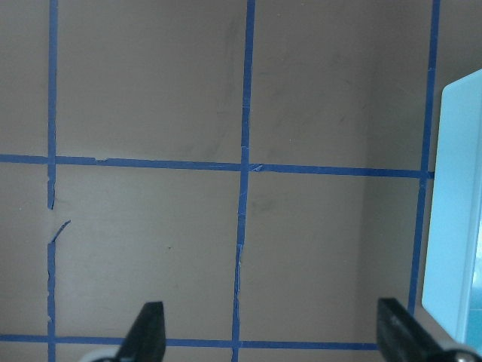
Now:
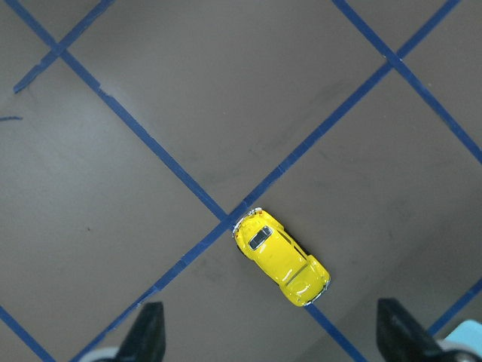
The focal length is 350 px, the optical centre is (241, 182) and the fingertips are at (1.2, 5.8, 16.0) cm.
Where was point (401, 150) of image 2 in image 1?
[307, 26]
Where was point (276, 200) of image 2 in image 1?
[261, 127]
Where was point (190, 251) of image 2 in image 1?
[239, 205]
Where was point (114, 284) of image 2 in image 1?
[214, 265]
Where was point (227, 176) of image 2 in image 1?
[219, 140]
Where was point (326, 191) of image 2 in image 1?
[285, 94]
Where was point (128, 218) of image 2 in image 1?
[185, 220]
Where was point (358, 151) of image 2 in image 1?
[282, 51]
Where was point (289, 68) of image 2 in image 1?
[194, 40]
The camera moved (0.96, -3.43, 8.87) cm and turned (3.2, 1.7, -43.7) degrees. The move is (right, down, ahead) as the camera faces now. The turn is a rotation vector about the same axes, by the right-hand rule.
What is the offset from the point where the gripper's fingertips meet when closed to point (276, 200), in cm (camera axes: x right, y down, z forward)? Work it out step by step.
In image 1: (261, 127)
Lens distortion: small
With the camera's turn undone = (261, 127) rotated by (-3.2, -1.7, 43.7) degrees = (277, 170)
Shift in y = 170 - 200 = -30 px
Pixels from centre = 170 - 182 = -12 px
Depth = (focal length * move down - pixels from centre * move ahead) / shift = (350 * (-3.43) - (-12) * 8.87) / (-30) = (-1200.5 - (-106.44)) / (-30) = -1094.06 / (-30) = 36.5 cm
Right of the camera = (x - centre x) * depth / focal length = (276 - 241) * 36.5 / 350 = 3.6 cm
Down from the camera = (y - centre y) * depth / focal length = (200 - 182) * 36.5 / 350 = 1.9 cm
Offset = (right, down, depth) - fingertips = (3.6, 1.9, 36.5) - (1.2, 5.8, 16.0) = (2.4, -3.9, 20.5) cm
Between the fingers? no
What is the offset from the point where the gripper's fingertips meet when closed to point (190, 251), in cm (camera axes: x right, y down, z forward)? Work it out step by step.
In image 1: (239, 205)
Lens distortion: small
With the camera's turn undone = (239, 205) rotated by (-3.2, -1.7, 43.7) degrees = (207, 211)
Shift in y = 211 - 251 = -40 px
Pixels from centre = 211 - 182 = 29 px
Depth = (focal length * move down - pixels from centre * move ahead) / shift = (350 * (-3.43) - 29 * 8.87) / (-40) = (-1200.5 - 257.23) / (-40) = -1457.73 / (-40) = 36.4 cm
Right of the camera = (x - centre x) * depth / focal length = (190 - 241) * 36.4 / 350 = -5.3 cm
Down from the camera = (y - centre y) * depth / focal length = (251 - 182) * 36.4 / 350 = 7.2 cm
Offset = (right, down, depth) - fingertips = (-5.3, 7.2, 36.4) - (1.2, 5.8, 16.0) = (-6.5, 1.4, 20.4) cm
Between the fingers? no
